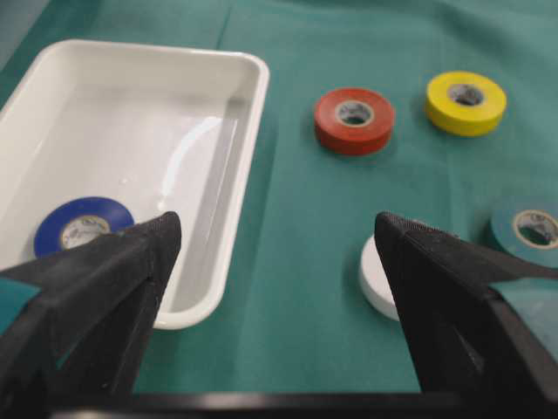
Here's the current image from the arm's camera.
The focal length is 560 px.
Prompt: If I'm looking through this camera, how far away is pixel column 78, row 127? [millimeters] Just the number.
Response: 529

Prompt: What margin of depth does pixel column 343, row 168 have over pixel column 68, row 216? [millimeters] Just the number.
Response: 66

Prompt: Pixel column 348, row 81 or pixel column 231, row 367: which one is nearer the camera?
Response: pixel column 231, row 367

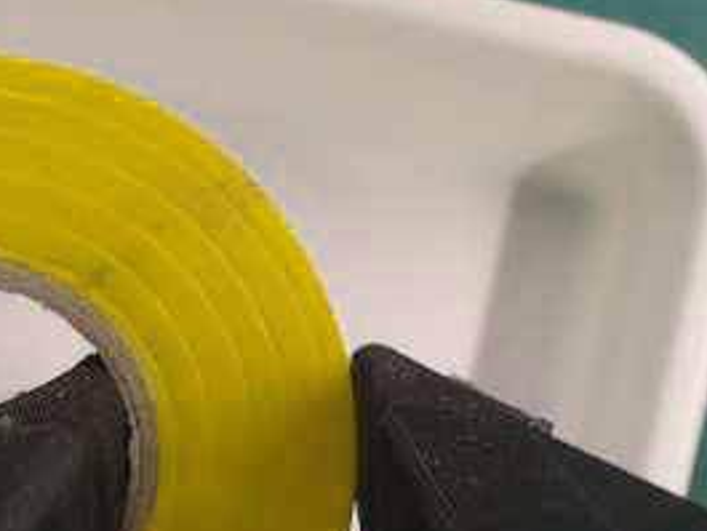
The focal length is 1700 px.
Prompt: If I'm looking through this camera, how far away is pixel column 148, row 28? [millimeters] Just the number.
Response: 358

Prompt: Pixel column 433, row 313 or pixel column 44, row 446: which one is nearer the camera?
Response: pixel column 44, row 446

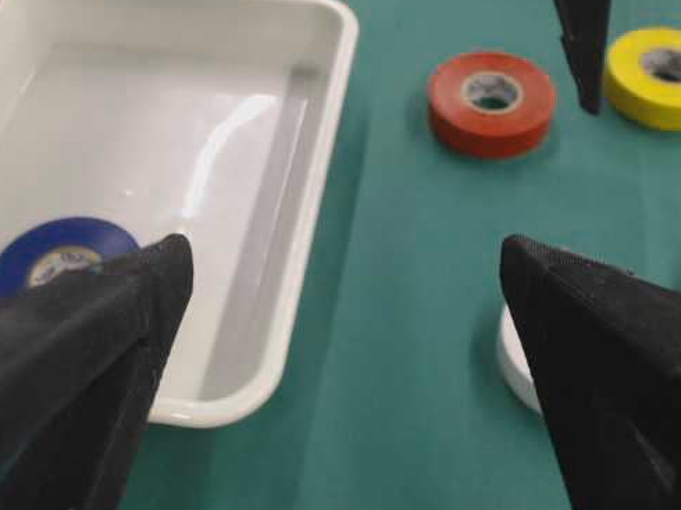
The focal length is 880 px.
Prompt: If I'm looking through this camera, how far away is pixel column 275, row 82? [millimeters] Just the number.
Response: 550

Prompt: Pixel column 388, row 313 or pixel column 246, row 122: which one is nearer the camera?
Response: pixel column 388, row 313

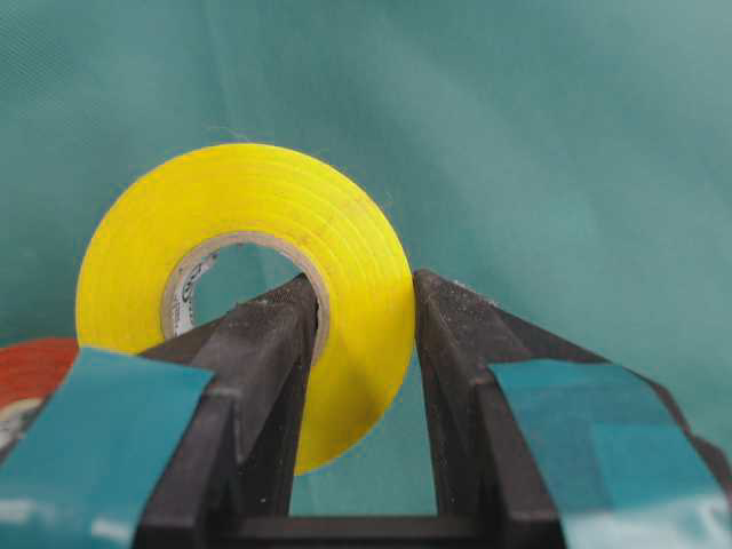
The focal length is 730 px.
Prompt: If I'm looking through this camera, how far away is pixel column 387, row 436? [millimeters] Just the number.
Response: 272

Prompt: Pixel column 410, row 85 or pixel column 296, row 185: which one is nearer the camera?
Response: pixel column 296, row 185

